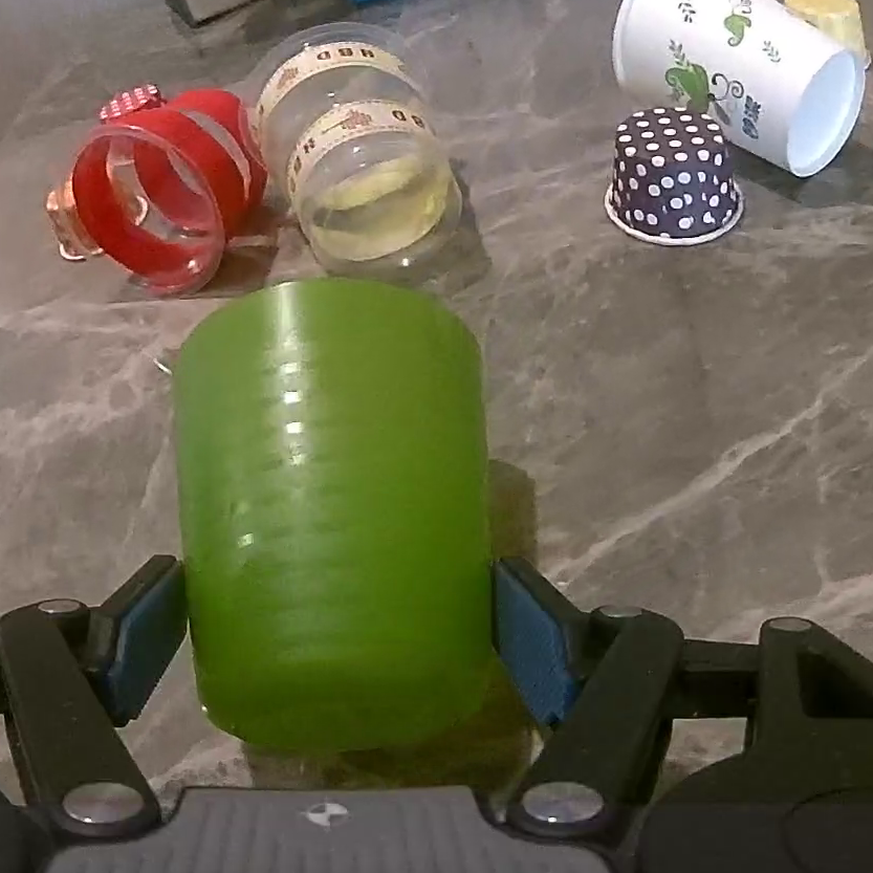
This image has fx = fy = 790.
To tow the green plastic cup at (332,419) farther from the white cup at (699,41), which way should the robot drag it, left or right?
A: left
B: right

A

Trimming one side off the image so that the white cup at (699,41) is cut out, which side goes, the right or left?
A: left
B: right

B

Moving straight at a fixed speed, which of the green plastic cup at (332,419) or the white cup at (699,41) would take the camera fewer seconds to touch?
A: the green plastic cup
B: the white cup

A

Suppose the green plastic cup at (332,419) were placed in the white cup at (699,41)'s spot. Would it appear larger in the camera image than it does now?
A: yes
B: no

B

